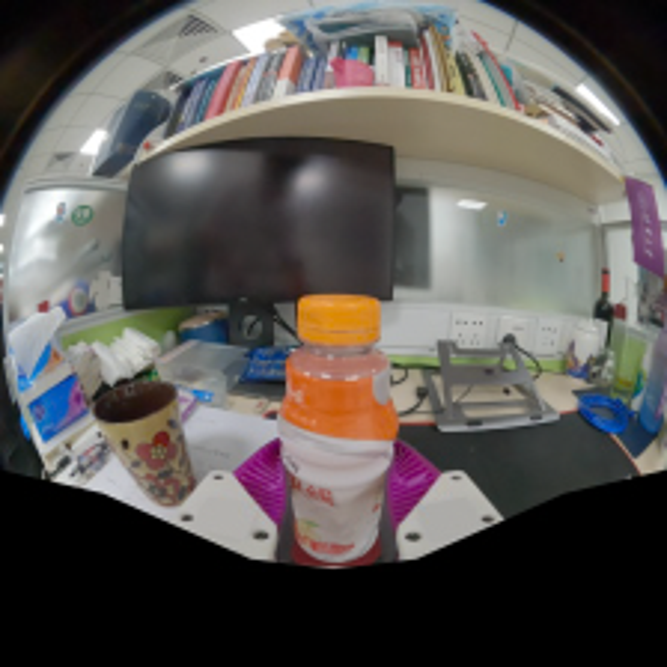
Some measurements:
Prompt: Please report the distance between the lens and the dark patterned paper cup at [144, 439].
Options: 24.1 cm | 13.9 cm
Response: 13.9 cm

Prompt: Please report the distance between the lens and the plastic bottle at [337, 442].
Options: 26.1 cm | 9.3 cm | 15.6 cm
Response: 9.3 cm

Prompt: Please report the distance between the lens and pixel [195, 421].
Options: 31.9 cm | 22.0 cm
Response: 31.9 cm

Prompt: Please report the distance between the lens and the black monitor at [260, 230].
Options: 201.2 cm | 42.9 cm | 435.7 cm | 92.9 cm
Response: 42.9 cm

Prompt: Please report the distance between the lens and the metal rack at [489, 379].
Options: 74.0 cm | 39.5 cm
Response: 39.5 cm

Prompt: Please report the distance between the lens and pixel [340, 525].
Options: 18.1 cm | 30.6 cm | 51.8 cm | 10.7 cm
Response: 10.7 cm

